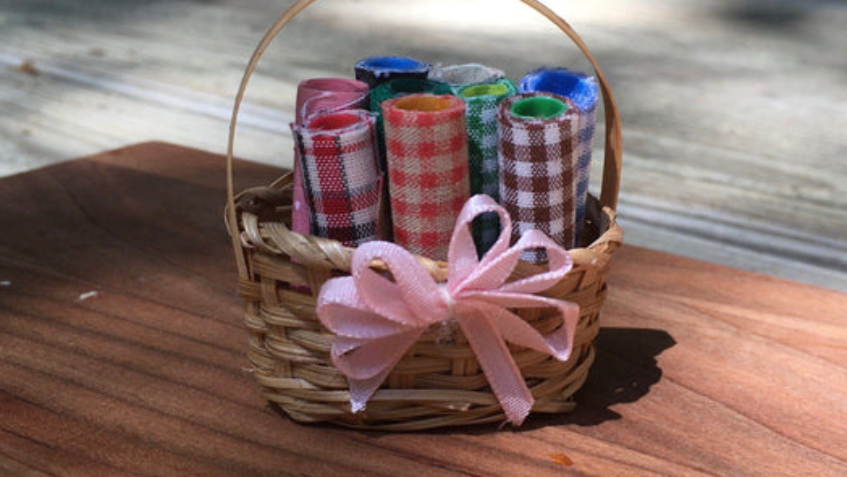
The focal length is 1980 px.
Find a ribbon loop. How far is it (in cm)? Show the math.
Pixel: (427, 303)
Opposite edges: (320, 319), (576, 306)
Size in pixels = sqrt((576 - 320)^2 + (319 - 306)^2) = 256 px
Physical size ≈ 2.4 cm
Distance from the camera = focal length * physical size / size in pixels = 1980 * 2.4 / 256 = 18.6 cm
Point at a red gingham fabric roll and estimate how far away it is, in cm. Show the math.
Pixel: (425, 168)
Opposite edges: (425, 96), (425, 256)
Size in pixels = 256 - 96 = 160 px
Physical size ≈ 1.6 cm
Distance from the camera = focal length * physical size / size in pixels = 1980 * 1.6 / 160 = 19.8 cm
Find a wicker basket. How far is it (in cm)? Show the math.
Pixel: (440, 350)
Opposite edges: (246, 317), (621, 236)
Size in pixels = sqrt((621 - 246)^2 + (317 - 236)^2) = 384 px
Physical size ≈ 3.8 cm
Distance from the camera = focal length * physical size / size in pixels = 1980 * 3.8 / 384 = 19.6 cm
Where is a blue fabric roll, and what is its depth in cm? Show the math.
Pixel: (587, 128)
Opposite edges: (561, 67), (579, 240)
Size in pixels = sqrt((579 - 561)^2 + (240 - 67)^2) = 174 px
Physical size ≈ 1.9 cm
Distance from the camera = focal length * physical size / size in pixels = 1980 * 1.9 / 174 = 21.6 cm
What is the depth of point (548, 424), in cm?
20.2
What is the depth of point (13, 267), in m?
0.239
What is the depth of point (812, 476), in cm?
19.5
